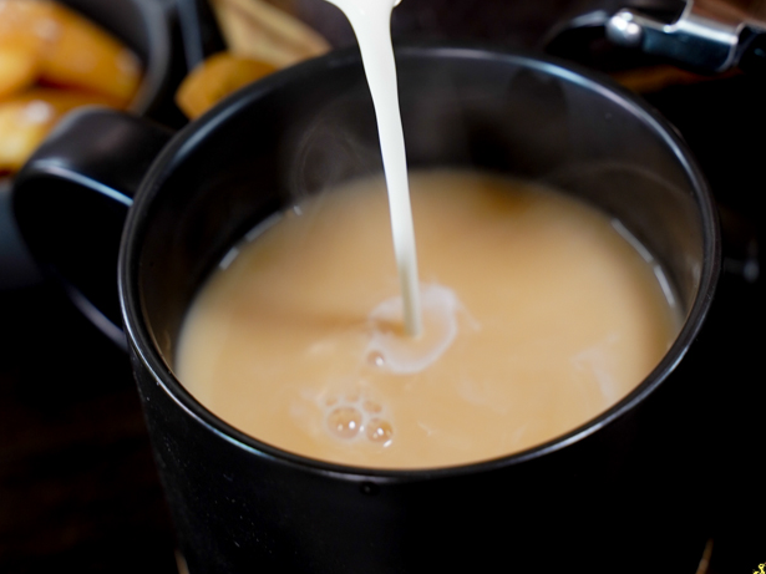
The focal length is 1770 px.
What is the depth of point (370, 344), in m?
0.283
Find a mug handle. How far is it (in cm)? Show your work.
Position in the image: (85, 204)
Edges: (75, 304), (97, 107)
Size in pixels = √((97 - 75)² + (304 - 107)²) = 198 px
Real size ≈ 3.0 cm
Depth = focal length × real size / size in pixels = 1770 × 3.0 / 198 = 26.8 cm
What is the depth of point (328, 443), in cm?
26.5
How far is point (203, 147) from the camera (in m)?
0.268
